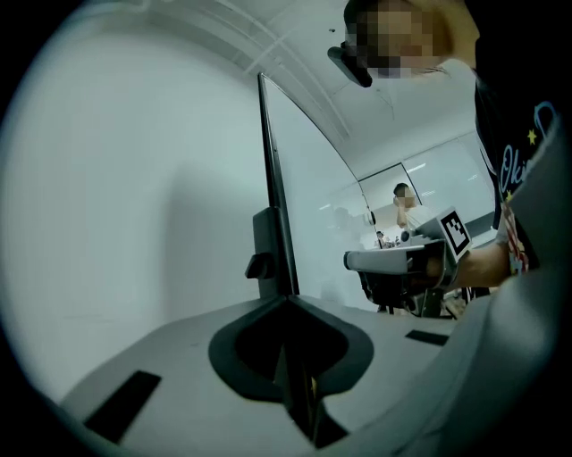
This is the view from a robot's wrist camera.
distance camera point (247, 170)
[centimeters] 62.6
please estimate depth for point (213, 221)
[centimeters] 44.7
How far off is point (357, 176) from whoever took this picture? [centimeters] 220.9
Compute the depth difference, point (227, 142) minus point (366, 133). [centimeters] -149.7
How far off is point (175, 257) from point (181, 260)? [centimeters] 2.0
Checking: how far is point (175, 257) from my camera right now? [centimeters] 32.8
